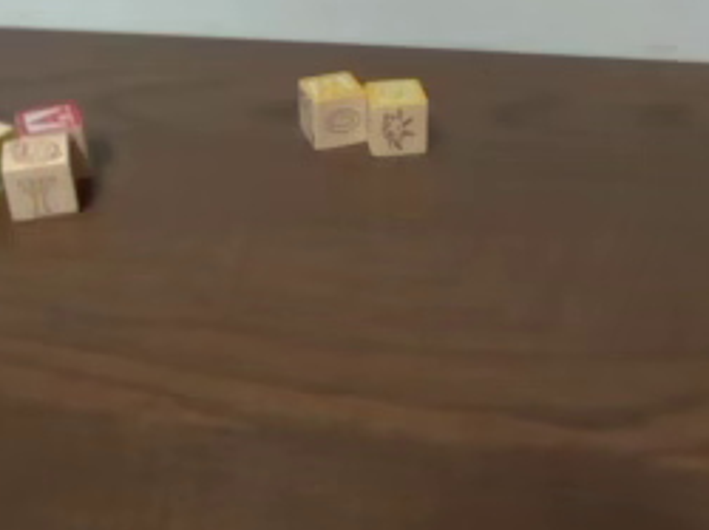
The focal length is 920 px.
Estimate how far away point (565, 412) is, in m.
0.331
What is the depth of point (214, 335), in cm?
36.6
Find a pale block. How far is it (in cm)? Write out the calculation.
Location: (333, 103)
Opposite edges: (327, 74), (340, 147)
Apparent span = sqrt((340 - 327)^2 + (147 - 74)^2) = 74 px
Physical span: about 3.9 cm
Distance = focal length * physical span / apparent span = 920 * 3.9 / 74 = 48.5 cm
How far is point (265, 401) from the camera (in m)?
0.336
